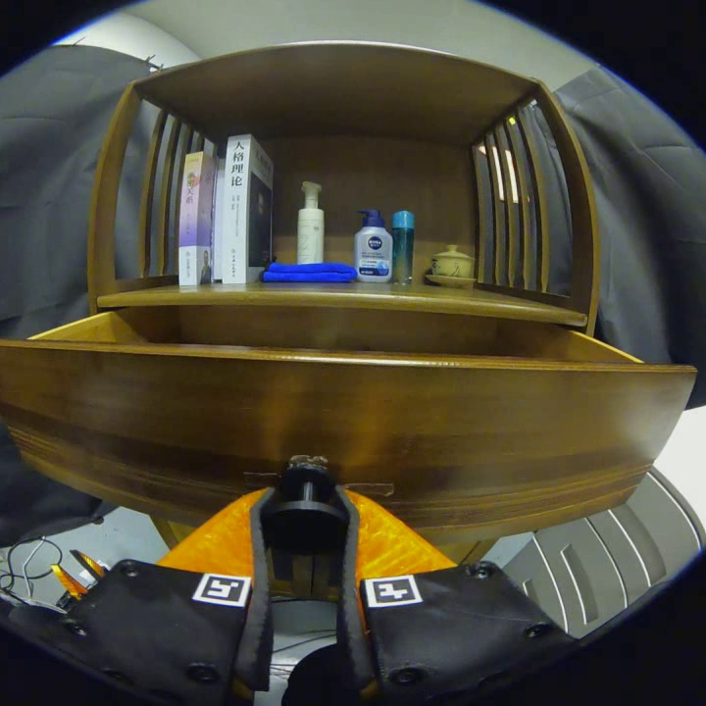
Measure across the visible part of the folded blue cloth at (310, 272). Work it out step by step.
Actual size ≈ 13.3 cm
Opposite edges: (264, 272), (357, 272)
Size in the image = 357 - 264 = 93 px
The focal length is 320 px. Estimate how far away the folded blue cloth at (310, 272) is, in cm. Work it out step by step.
Distance = focal length · actual size / size in the image = 320 · 13.3 / 93 = 45.8 cm
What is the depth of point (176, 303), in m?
0.29
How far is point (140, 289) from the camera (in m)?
0.38
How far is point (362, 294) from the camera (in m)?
0.26
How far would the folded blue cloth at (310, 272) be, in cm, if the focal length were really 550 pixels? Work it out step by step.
Distance = focal length · actual size / size in the image = 550 · 13.3 / 93 = 78.7 cm
